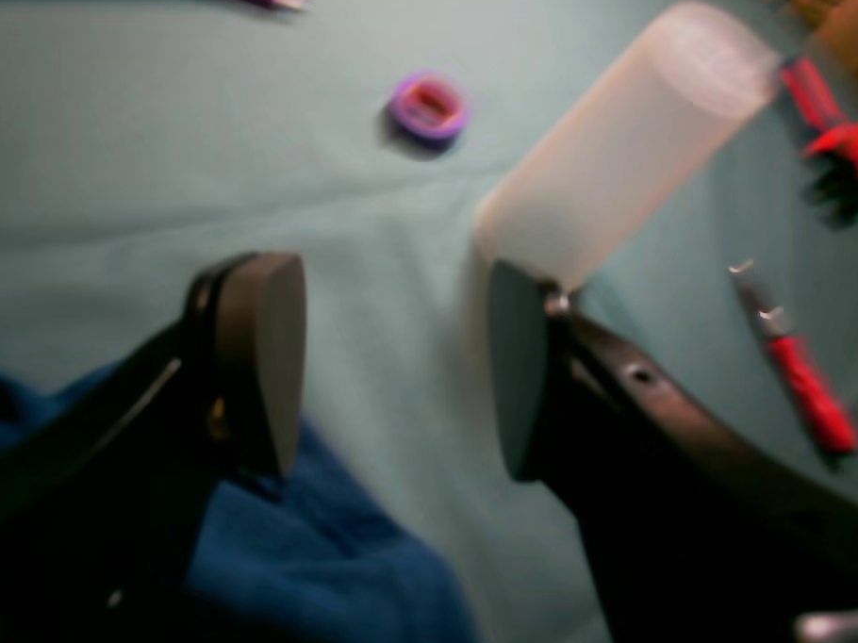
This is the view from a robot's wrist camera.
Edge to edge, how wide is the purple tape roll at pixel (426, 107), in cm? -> 4.8cm
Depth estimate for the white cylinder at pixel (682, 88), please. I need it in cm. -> 22.1cm
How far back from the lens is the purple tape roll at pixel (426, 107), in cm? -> 33.5cm
